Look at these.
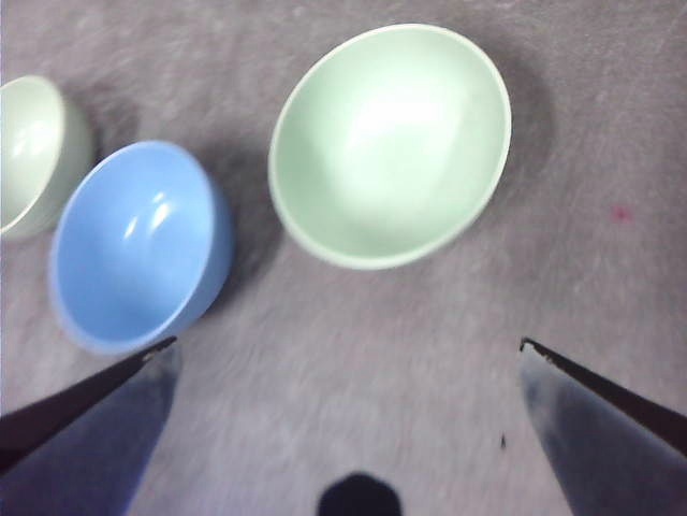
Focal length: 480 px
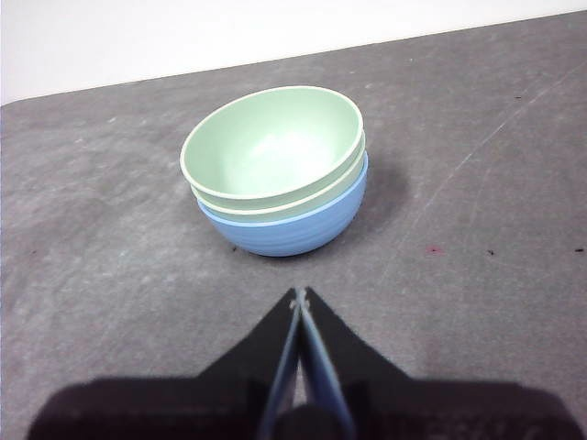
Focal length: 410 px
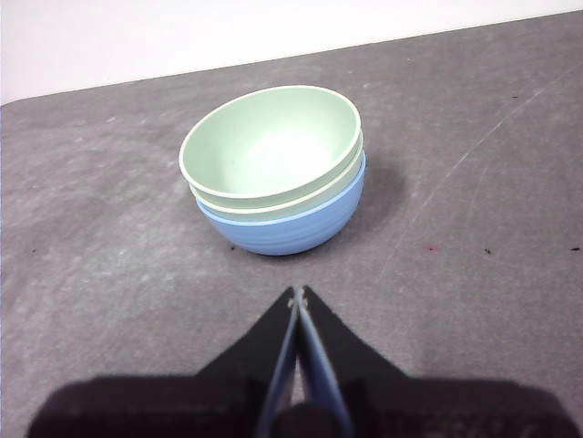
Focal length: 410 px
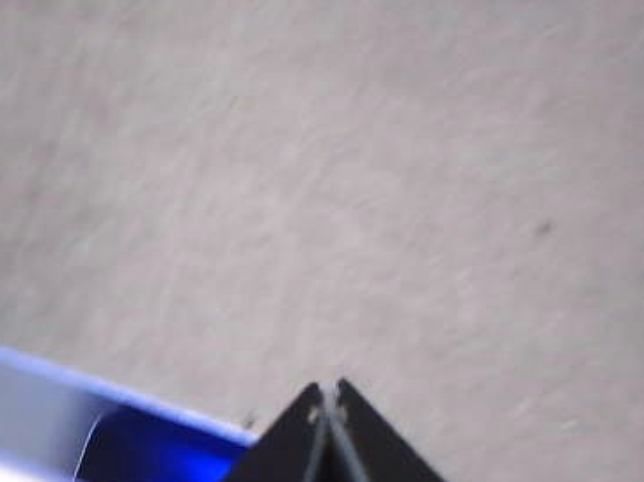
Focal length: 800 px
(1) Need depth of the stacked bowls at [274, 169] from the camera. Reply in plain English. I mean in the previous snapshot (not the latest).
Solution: 37.6 centimetres from the camera.
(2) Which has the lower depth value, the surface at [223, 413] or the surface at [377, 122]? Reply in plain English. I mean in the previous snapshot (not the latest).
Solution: The surface at [223, 413], by the look of it.
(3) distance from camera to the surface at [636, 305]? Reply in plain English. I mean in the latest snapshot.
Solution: Close to 34.9 centimetres.
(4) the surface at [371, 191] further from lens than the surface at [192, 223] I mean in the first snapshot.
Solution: No.
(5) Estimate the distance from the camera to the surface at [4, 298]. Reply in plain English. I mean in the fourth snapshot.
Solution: Somewhere near 41.6 centimetres.
